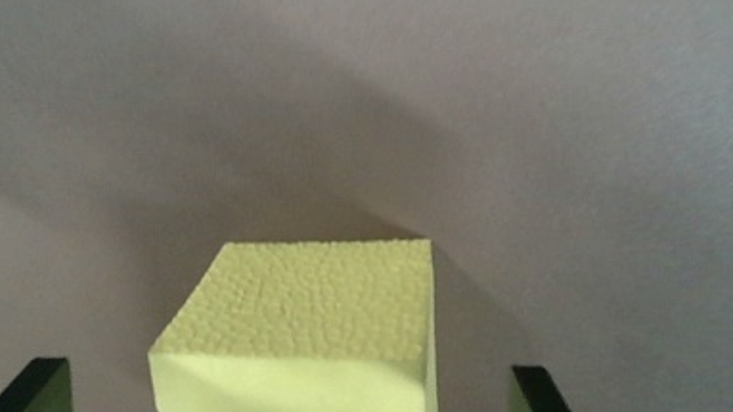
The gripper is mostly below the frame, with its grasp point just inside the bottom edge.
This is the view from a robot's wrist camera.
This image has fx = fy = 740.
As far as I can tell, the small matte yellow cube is 15.7 cm from the camera.
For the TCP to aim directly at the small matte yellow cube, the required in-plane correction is 0.2 cm to the right and 0.9 cm up.
